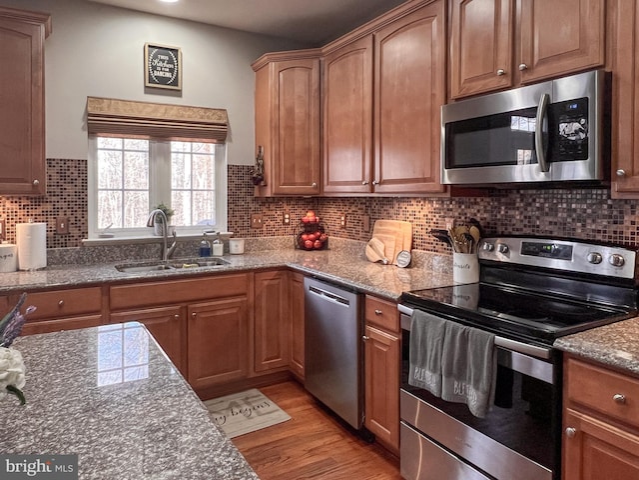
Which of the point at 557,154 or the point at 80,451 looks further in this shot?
the point at 557,154

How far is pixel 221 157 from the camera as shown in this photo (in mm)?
3654

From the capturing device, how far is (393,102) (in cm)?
268

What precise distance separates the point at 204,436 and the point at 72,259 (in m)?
2.65

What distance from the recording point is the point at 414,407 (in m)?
2.08

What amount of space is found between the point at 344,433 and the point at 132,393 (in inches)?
72.6

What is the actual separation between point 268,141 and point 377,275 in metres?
1.46

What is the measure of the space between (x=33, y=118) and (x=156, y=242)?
1101mm

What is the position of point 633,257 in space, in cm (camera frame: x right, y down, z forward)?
(122, 7, 180)

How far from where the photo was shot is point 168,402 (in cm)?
102

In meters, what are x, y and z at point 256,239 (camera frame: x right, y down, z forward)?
(-0.52, 0.00, 3.79)

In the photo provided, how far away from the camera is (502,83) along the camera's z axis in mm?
2014

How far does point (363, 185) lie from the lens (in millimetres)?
2955

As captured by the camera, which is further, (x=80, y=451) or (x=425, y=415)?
(x=425, y=415)

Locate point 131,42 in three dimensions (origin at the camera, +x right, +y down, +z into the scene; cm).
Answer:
(-131, -137, 324)

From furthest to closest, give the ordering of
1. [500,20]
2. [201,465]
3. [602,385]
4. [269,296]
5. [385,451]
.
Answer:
[269,296]
[385,451]
[500,20]
[602,385]
[201,465]

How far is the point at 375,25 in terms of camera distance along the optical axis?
279 cm

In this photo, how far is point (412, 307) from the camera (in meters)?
2.09

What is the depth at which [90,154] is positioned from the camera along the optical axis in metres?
3.17

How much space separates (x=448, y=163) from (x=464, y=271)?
0.57m

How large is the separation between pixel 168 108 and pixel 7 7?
1.07 m

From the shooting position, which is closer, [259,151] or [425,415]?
[425,415]

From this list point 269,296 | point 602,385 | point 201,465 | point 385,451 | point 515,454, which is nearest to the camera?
point 201,465
